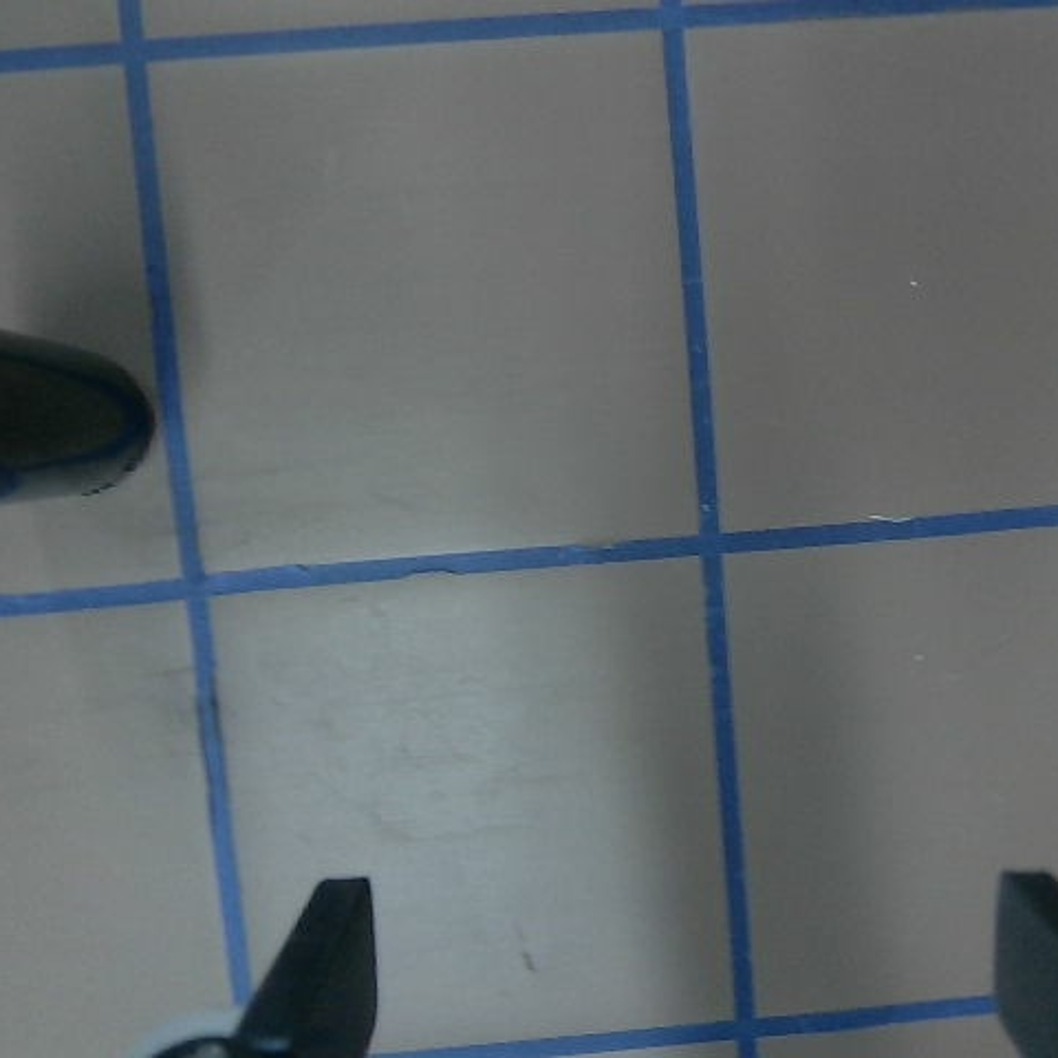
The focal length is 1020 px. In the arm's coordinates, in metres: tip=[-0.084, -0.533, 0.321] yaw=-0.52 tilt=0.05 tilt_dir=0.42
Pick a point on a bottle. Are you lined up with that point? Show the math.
Bottle: pixel (3, 417)
Going straight down, the gripper lands at: (607, 608)
Offset right in the image ≈ -0.208 m
Offset up in the image ≈ 0.085 m
Image right, in the arm's axes = (cos(yaw), sin(yaw)) = (cos(-0.52), sin(-0.52)) = (0.868, -0.497)
Image up, in the arm's axes = (-sin(yaw), cos(yaw)) = (0.497, 0.868)
Move = offset right * image right + offset up * image up = -0.208 * (0.868, -0.497) + 0.085 * (0.497, 0.868) = (-0.138, 0.177) m
Target = tip + move = (-0.084, -0.533) + (-0.138, 0.177) = (-0.222, -0.356) m
Length of the move = sqrt((-0.138)^2 + 0.177^2) = 0.224 m
Lined up (within 0.02 m)? 0.224 >= 0.02, so no
